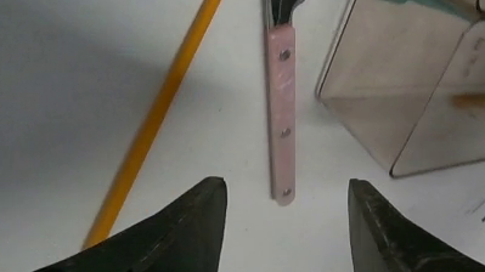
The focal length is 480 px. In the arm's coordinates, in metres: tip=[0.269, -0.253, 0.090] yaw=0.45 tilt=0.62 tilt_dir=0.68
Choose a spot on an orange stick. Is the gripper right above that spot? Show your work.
Orange stick: at (171, 83)
Where the gripper would land: (187, 75)
Offset right in the image ~ -0.008 m
Offset up in the image ~ -0.002 m
Image right, in the arm's axes = (cos(yaw), sin(yaw)) = (cos(0.45), sin(0.45)) = (0.900, 0.435)
Image up, in the arm's axes = (-sin(yaw), cos(yaw)) = (-0.435, 0.900)
Move = offset right * image right + offset up * image up = -0.008 * (0.900, 0.435) + (-0.002) * (-0.435, 0.900) = (-0.006, -0.005) m
Target = tip + move = (0.269, -0.253) + (-0.006, -0.005) = (0.263, -0.258) m
Length of the move = sqrt((-0.006)**2 + (-0.005)**2) = 0.008 m
Lined up (within 0.02 m)? 0.008 < 0.02, so yes
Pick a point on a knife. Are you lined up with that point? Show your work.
Knife: at (283, 108)
Where the gripper would land: (187, 75)
Offset right in the image ~ 0.040 m
Offset up in the image ~ -0.033 m
Image right, in the arm's axes = (cos(yaw), sin(yaw)) = (cos(0.45), sin(0.45)) = (0.900, 0.435)
Image up, in the arm's axes = (-sin(yaw), cos(yaw)) = (-0.435, 0.900)
Move = offset right * image right + offset up * image up = 0.040 * (0.900, 0.435) + (-0.033) * (-0.435, 0.900) = (0.050, -0.012) m
Target = tip + move = (0.269, -0.253) + (0.050, -0.012) = (0.319, -0.265) m
Length of the move = sqrt(0.050**2 + (-0.012)**2) = 0.051 m
Lined up (within 0.02 m)? 0.051 >= 0.02, so no
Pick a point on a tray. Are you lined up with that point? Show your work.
Tray: at (469, 83)
Where the gripper would land: (187, 75)
Offset right in the image ~ 0.184 m
Offset up in the image ~ -0.078 m
Image right, in the arm's axes = (cos(yaw), sin(yaw)) = (cos(0.45), sin(0.45)) = (0.900, 0.435)
Image up, in the arm's axes = (-sin(yaw), cos(yaw)) = (-0.435, 0.900)
Move = offset right * image right + offset up * image up = 0.184 * (0.900, 0.435) + (-0.078) * (-0.435, 0.900) = (0.200, 0.010) m
Target = tip + move = (0.269, -0.253) + (0.200, 0.010) = (0.469, -0.243) m
Length of the move = sqrt(0.200**2 + 0.010**2) = 0.200 m
Lined up (within 0.02 m)? 0.200 >= 0.02, so no
